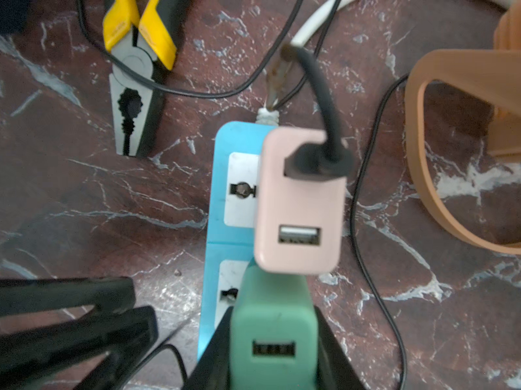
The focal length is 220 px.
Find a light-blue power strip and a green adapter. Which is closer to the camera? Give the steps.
Light-blue power strip: pixel (241, 136), depth ≈ 10.6 cm
Green adapter: pixel (264, 302), depth ≈ 6.7 cm
Comparison: 6.7 < 10.6
Closer to the camera: green adapter
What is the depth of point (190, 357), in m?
0.138
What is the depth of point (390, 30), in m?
0.142
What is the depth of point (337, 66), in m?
0.140
